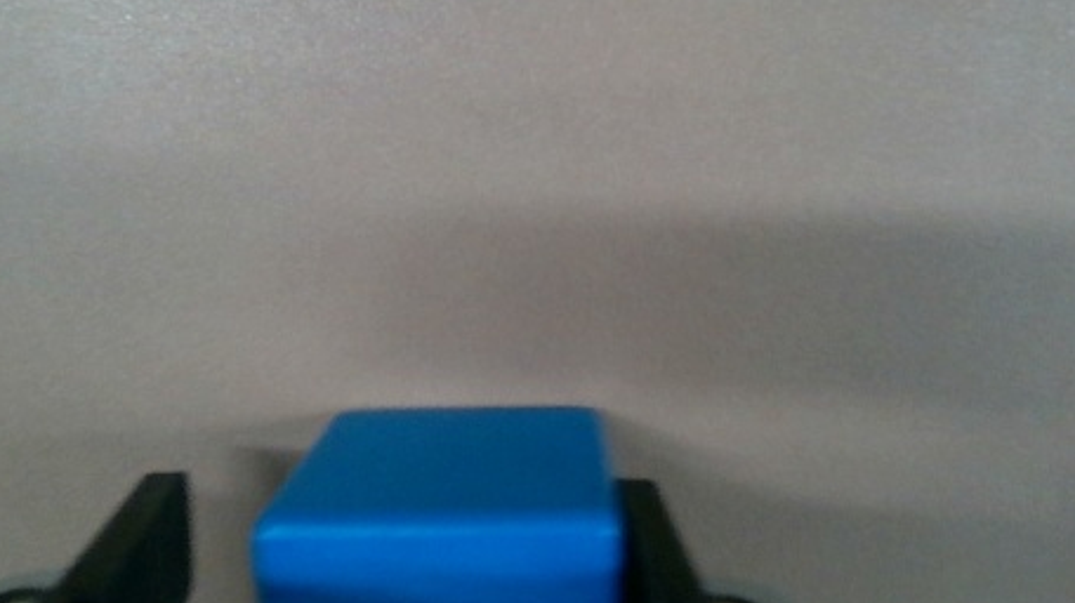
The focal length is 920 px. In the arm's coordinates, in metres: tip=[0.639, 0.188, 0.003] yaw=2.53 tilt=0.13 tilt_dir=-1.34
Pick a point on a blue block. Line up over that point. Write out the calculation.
Blue block: pixel (442, 573)
Spot straight below the gripper: (407, 516)
Offset right in the picture ≈ 0.011 m
Offset up in the picture ≈ 0.008 m, after correcting for the viewing angle (in raw pixels, the point is below the landing spot)
Picture right, in the arm's axes = (cos(yaw), sin(yaw)) = (cos(2.53), sin(2.53)) = (-0.819, 0.574)
Picture up, in the arm's axes = (-sin(yaw), cos(yaw)) = (-0.574, -0.819)
Move = offset right * picture right + offset up * picture up = 0.011 * (-0.819, 0.574) + 0.008 * (-0.574, -0.819) = (-0.014, 0.000) m
New position = tip + move = (0.639, 0.188) + (-0.014, 0.000) = (0.625, 0.188) m
Distance to move = sqrt((-0.014)^2 + 0.000^2) = 0.014 m
Already lined up (within 0.02 m)? 0.014 < 0.02, so yes
